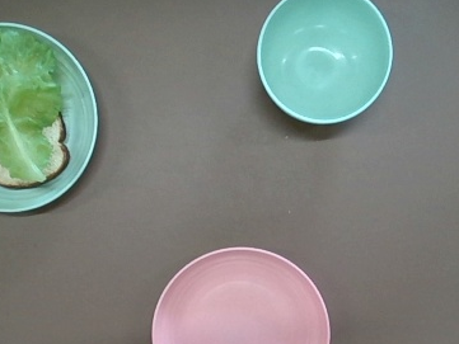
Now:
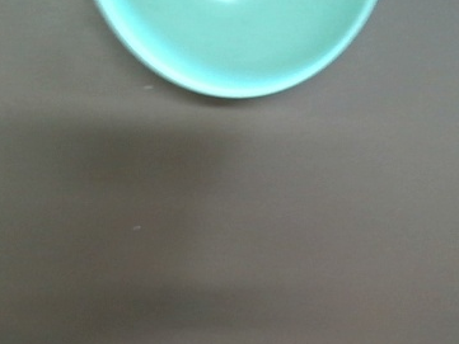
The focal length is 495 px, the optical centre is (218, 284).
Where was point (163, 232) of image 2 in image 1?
[306, 210]
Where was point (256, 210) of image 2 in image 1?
[355, 188]
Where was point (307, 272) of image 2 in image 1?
[393, 220]
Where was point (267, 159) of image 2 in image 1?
[356, 160]
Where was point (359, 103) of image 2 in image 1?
[399, 121]
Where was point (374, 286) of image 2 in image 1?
[436, 223]
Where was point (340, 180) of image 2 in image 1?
[399, 164]
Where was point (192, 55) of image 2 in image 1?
[309, 113]
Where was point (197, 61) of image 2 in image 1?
[312, 115]
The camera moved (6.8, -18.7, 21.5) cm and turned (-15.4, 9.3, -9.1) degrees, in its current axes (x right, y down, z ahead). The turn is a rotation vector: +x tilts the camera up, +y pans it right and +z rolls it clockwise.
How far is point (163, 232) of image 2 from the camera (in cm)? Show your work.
In image 1: (306, 210)
Lens distortion: small
Corrected for the turn = (306, 210) rotated by (15.4, -9.3, 9.1) degrees = (250, 78)
Shift in y = 78 - 232 = -154 px
Pixels from centre = 78 - 284 = -206 px
Depth = (focal length * move down - pixels from centre * move ahead) / shift = (495 * (-18.7) - (-206) * 21.5) / (-154) = (-9256.5 - (-4429)) / (-154) = -4827.5 / (-154) = 31.3 cm
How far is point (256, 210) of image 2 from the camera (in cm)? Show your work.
In image 1: (355, 188)
Lens distortion: small
Corrected for the turn = (355, 188) rotated by (15.4, -9.3, 9.1) degrees = (304, 64)
Shift in y = 64 - 210 = -146 px
Pixels from centre = 64 - 284 = -220 px
Depth = (focal length * move down - pixels from centre * move ahead) / shift = (495 * (-18.7) - (-220) * 21.5) / (-146) = (-9256.5 - (-4730)) / (-146) = -4526.5 / (-146) = 31.0 cm
